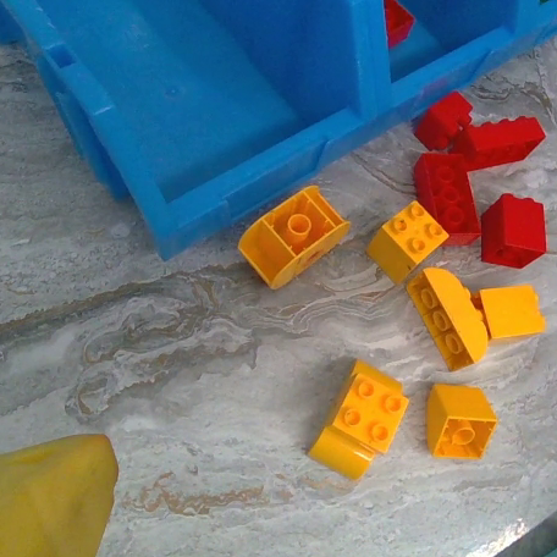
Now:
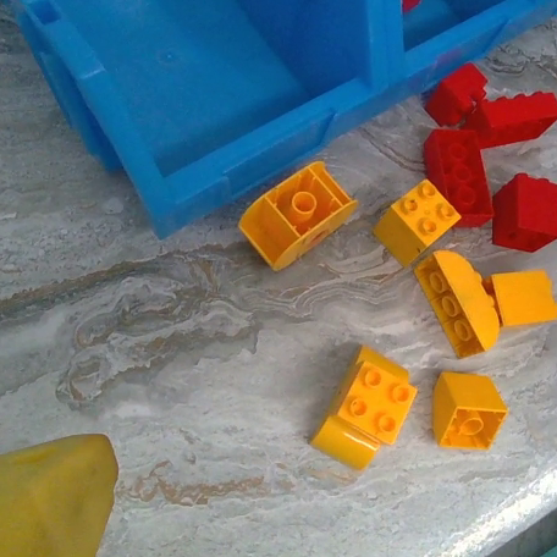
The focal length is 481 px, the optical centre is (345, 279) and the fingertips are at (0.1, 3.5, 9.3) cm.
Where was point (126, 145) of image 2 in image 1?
[133, 174]
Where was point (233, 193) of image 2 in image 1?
[233, 216]
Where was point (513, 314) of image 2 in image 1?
[501, 327]
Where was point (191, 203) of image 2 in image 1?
[193, 226]
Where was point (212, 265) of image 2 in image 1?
[213, 285]
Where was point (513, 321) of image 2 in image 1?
[501, 334]
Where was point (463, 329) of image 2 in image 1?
[454, 342]
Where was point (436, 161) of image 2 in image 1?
[425, 184]
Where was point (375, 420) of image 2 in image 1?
[369, 429]
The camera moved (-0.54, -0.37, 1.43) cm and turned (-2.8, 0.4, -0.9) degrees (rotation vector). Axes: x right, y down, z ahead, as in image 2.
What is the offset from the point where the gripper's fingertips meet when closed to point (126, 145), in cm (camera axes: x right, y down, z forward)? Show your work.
Match in image 1: (133, 174)
Lens distortion: small
Without the rotation = (133, 174) rotated by (2.8, -0.4, 0.9) degrees = (128, 145)
Shift in x = 128 - 126 = 2 px, too small to triangulate
Depth by eye ≈ 19.8 cm
Right of the camera = (x - centre x) * depth / focal length = (126 - 345) * 19.8 / 481 = -9.0 cm
Down from the camera = (y - centre y) * depth / focal length = (145 - 279) * 19.8 / 481 = -5.5 cm
From the fingertips = (right, down, depth) - fingertips = (-9.0, -5.5, 19.8) - (0.1, 3.5, 9.3) = (-9.1, -9.0, 10.5) cm
Between the fingers? no
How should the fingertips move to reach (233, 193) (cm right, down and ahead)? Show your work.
Match in image 1: (233, 216)
Lens distortion: small
Without the rotation = (233, 216) rotated by (2.8, -0.4, 0.9) degrees = (230, 190)
Shift in x = 230 - 233 = -3 px, too small to triangulate
Depth by eye ≈ 26.3 cm
Right of the camera = (x - centre x) * depth / focal length = (233 - 345) * 26.3 / 481 = -6.1 cm
Down from the camera = (y - centre y) * depth / focal length = (193 - 279) * 26.3 / 481 = -4.7 cm
From the fingertips = (right, down, depth) - fingertips = (-6.1, -4.7, 26.3) - (0.1, 3.5, 9.3) = (-6.2, -8.2, 17.0) cm
Between the fingers? no
